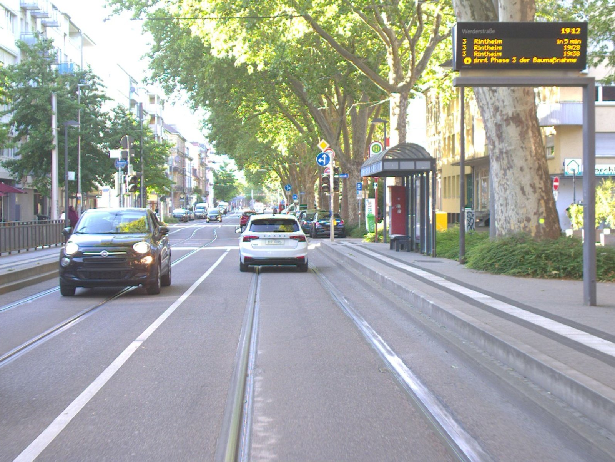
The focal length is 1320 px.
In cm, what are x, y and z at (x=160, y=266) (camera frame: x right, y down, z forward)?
(-261, 62, 2338)

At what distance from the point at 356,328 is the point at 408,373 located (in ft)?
15.4

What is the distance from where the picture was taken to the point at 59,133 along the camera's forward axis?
2872 inches

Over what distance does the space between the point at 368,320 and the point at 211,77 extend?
192 ft

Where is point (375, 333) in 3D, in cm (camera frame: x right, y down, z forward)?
(86, 129, 1667)

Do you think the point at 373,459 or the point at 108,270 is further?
the point at 108,270

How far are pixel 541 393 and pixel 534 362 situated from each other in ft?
2.53

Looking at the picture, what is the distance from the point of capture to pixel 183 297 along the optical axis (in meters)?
22.7

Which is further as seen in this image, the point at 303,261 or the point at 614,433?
the point at 303,261

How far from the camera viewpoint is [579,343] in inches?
464

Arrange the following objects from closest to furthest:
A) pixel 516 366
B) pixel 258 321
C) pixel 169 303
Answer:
pixel 516 366, pixel 258 321, pixel 169 303

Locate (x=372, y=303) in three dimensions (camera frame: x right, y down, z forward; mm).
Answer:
(1044, 1153, 21263)

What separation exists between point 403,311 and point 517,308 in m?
3.27

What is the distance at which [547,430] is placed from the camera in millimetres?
9101

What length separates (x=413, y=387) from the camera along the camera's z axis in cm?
1161

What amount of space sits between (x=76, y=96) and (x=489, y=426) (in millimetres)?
68764

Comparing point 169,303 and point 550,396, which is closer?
point 550,396

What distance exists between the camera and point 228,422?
9.65 m

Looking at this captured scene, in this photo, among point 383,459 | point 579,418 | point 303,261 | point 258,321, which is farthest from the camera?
point 303,261

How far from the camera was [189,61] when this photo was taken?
69.9 m

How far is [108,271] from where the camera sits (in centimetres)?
2368

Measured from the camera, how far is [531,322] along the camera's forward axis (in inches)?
556

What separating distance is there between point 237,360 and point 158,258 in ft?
34.1
